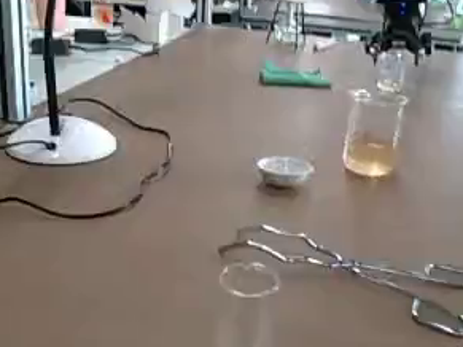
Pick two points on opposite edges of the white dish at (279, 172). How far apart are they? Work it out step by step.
Physical size: about 6.2 cm
Opposite edges: (260, 172), (312, 172)
Size in pixels = 312 - 260 = 52 px
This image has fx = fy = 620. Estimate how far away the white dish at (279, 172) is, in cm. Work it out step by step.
Distance from the camera = focal length * physical size / size in pixels = 620 * 6.2 / 52 = 73.9 cm
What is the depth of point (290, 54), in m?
1.622
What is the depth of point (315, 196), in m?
0.722
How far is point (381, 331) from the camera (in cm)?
47.6
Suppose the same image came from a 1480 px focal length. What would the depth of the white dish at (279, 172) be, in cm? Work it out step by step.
Distance from the camera = focal length * physical size / size in pixels = 1480 * 6.2 / 52 = 176.5 cm
